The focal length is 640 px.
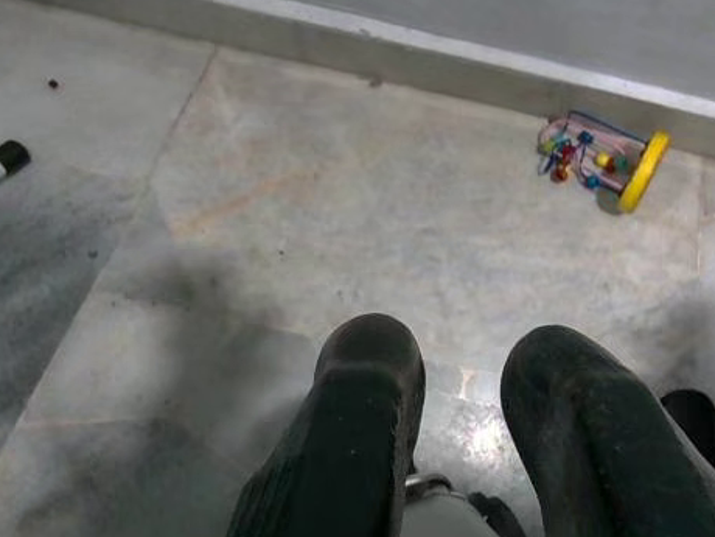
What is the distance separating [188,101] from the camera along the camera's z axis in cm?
71.5

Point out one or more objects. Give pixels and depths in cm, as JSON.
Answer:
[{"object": "marble floor", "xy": [383, 235], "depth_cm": 67.2}]

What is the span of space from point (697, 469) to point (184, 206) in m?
0.672

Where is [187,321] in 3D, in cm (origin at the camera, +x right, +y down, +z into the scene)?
(-17.2, 5.5, 66.5)

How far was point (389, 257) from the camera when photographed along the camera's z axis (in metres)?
0.667

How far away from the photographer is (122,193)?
699 mm

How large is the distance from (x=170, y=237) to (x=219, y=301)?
0.087 meters

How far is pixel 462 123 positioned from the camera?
2.261ft

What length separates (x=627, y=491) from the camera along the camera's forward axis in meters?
0.058

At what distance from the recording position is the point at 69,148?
28.08 inches

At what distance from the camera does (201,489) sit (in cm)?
63.0

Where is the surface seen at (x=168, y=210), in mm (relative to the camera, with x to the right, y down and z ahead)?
(-196, -60, 692)

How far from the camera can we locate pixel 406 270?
0.663 m

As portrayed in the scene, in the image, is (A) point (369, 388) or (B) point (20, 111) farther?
(B) point (20, 111)

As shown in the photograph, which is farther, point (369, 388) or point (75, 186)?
point (75, 186)

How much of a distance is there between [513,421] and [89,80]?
2.434ft

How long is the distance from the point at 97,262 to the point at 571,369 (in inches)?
26.52

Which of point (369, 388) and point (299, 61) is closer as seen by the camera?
point (369, 388)
